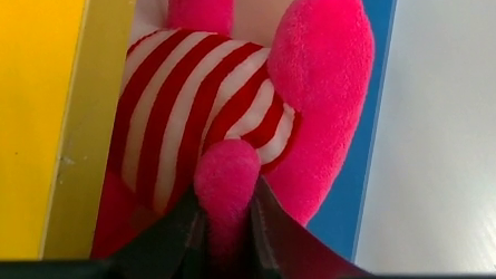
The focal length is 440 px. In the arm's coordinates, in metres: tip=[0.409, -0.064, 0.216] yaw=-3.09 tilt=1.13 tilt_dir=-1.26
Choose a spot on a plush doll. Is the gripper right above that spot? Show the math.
Plush doll: at (198, 114)
Where the gripper would land: (229, 187)
Error right in the picture ~ -0.003 m
Error up in the picture ~ 0.022 m
Picture right, in the arm's axes = (cos(yaw), sin(yaw)) = (cos(-3.09), sin(-3.09)) = (-0.999, -0.052)
Picture up, in the arm's axes = (-sin(yaw), cos(yaw)) = (0.052, -0.999)
Move = error right * picture right + error up * picture up = -0.003 * (-0.999, -0.052) + 0.022 * (0.052, -0.999) = (0.004, -0.022) m
Target = tip + move = (0.409, -0.064) + (0.004, -0.022) = (0.413, -0.086) m
Distance to move = sqrt(0.004**2 + (-0.022)**2) = 0.022 m
Lined up (within 0.02 m)? 0.022 >= 0.02, so no
